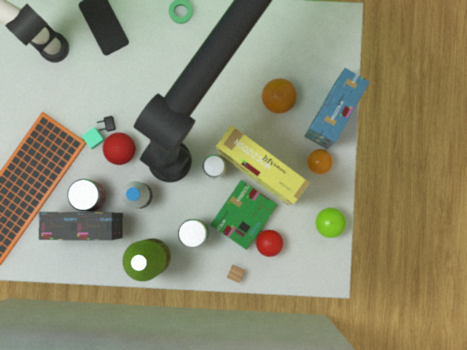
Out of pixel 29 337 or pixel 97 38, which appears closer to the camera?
pixel 29 337

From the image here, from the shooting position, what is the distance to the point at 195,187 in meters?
2.304

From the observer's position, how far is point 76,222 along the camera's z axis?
211.3cm

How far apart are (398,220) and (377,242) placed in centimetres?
9.4

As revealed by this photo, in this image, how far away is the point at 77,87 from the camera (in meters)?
2.317

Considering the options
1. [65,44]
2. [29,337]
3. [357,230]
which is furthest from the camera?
[357,230]

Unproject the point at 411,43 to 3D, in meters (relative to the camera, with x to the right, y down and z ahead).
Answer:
(0.563, -0.416, 3.040)

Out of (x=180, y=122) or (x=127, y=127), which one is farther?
(x=127, y=127)

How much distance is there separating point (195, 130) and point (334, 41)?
398 millimetres

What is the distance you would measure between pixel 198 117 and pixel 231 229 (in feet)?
0.925

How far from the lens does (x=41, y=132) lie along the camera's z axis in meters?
2.299

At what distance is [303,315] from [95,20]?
3.822 ft

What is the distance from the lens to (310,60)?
7.595ft

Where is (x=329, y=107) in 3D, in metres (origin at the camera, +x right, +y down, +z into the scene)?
(0.209, -0.147, 2.096)

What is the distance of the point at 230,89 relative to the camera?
2.314 metres

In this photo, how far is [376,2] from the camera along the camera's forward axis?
119.96 inches

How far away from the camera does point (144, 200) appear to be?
218.1cm

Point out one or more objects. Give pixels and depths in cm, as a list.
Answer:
- bottle (146, 259): 200.5 cm
- box (80, 226): 211.2 cm
